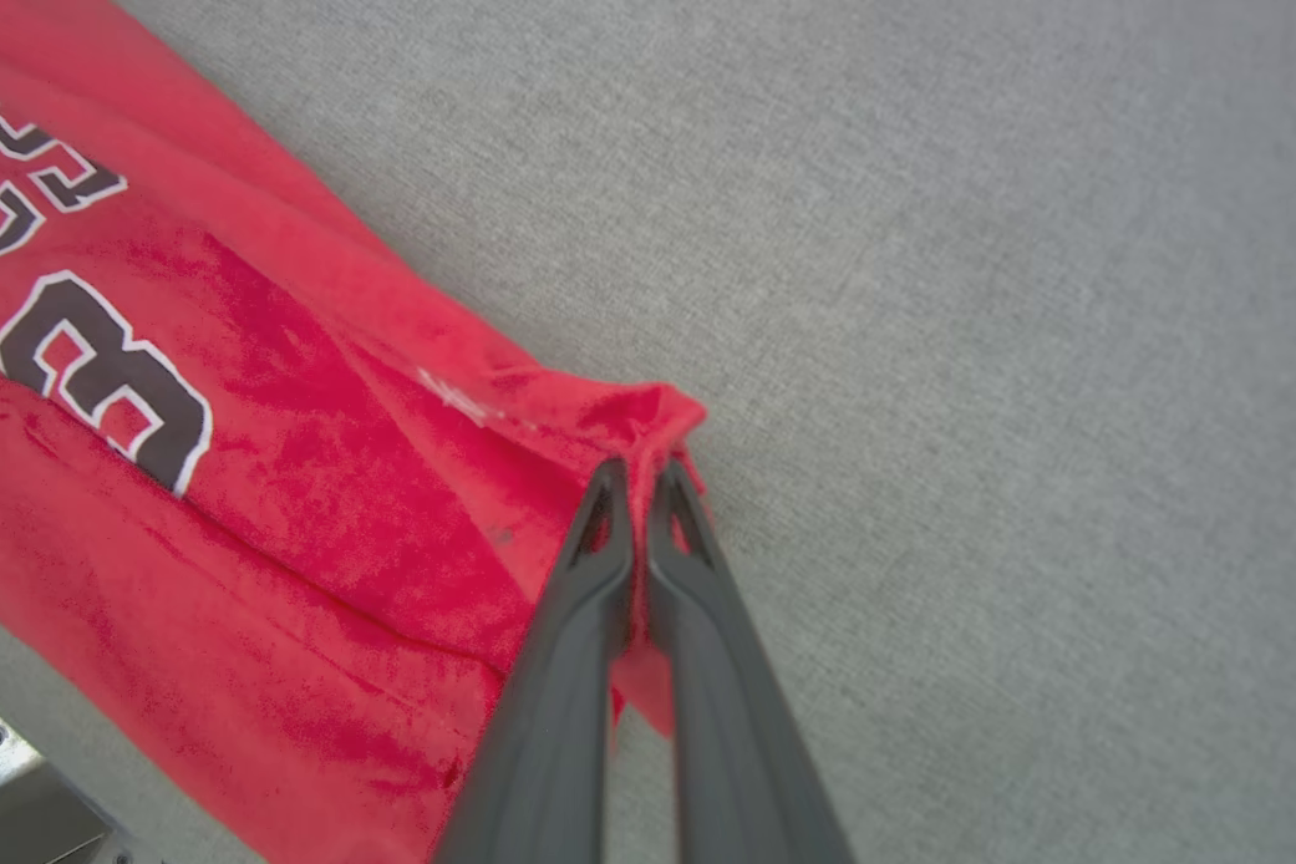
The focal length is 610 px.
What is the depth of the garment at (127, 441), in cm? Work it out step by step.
Real size ≈ 15.8 cm
Endpoints: (4, 624), (309, 175)
Size in the image = √((309 − 4)² + (624 − 175)²) = 543 px
Distance from the camera = focal length × real size ÷ size in the image = 610 × 15.8 ÷ 543 = 17.7 cm
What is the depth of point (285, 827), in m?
0.155
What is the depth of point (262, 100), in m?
0.188
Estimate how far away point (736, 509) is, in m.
0.168
